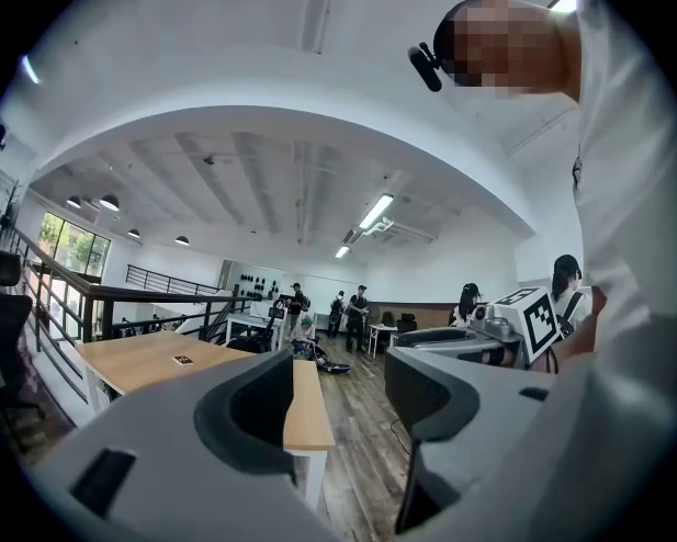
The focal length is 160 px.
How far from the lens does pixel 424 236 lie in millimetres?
3181

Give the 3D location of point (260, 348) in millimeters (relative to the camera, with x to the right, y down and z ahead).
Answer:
(-913, 911, 1743)

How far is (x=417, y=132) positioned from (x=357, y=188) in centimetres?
233.2

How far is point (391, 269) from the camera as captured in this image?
4834mm

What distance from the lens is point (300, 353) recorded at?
2.992 m

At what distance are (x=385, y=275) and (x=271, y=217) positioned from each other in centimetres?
413.5

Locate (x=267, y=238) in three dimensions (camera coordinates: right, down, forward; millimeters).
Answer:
(-2640, -1200, 5803)

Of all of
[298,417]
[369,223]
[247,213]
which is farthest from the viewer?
[247,213]

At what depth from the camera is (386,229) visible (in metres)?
3.217

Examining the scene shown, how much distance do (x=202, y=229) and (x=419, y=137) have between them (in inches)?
293.61

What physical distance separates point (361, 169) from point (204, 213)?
6.023 meters

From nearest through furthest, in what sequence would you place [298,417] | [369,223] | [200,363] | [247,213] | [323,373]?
[298,417] < [200,363] < [323,373] < [369,223] < [247,213]

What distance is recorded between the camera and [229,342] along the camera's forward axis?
180.6cm

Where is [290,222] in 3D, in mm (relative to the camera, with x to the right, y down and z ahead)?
(-1582, -1604, 5201)

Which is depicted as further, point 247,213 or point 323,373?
point 247,213

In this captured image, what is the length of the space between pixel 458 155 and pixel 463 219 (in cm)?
208.9

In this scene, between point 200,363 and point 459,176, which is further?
point 459,176

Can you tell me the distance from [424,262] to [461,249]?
3.343 ft

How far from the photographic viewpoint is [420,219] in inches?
128.45

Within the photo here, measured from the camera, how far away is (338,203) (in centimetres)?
367.9

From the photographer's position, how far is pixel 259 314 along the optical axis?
2538 mm

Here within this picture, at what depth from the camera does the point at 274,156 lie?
101.59 inches

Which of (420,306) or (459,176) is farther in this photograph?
(420,306)
